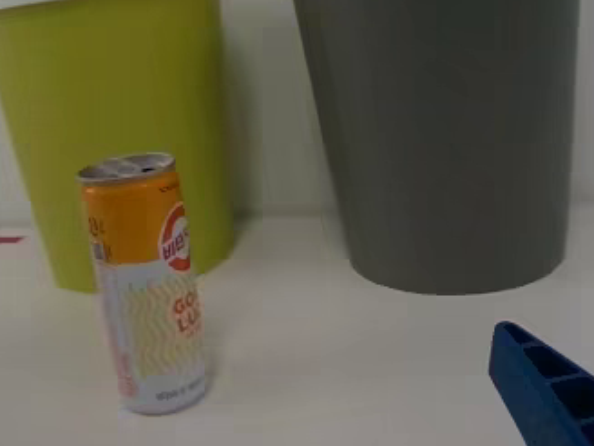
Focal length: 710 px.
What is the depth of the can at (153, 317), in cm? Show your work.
True span ≈ 13.9 cm
Opposite edges: (124, 156), (170, 411)
Span in pixels = √((170 − 124)² + (411 − 156)²) = 259 px
Distance = focal length × true span / span in pixels = 710 × 13.9 / 259 = 38.1 cm
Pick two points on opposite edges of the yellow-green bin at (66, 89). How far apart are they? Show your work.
True span ≈ 16.2 cm
Opposite edges: (18, 154), (223, 122)
Span in pixels = √((223 − 18)² + (154 − 122)²) = 207 px
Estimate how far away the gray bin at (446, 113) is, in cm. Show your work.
True span ≈ 16.5 cm
Opposite edges: (323, 135), (572, 100)
Span in pixels = √((572 − 323)² + (135 − 100)²) = 251 px
Distance = focal length × true span / span in pixels = 710 × 16.5 / 251 = 46.7 cm
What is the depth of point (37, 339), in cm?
49.2
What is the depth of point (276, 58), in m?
0.656
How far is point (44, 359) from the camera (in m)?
0.463
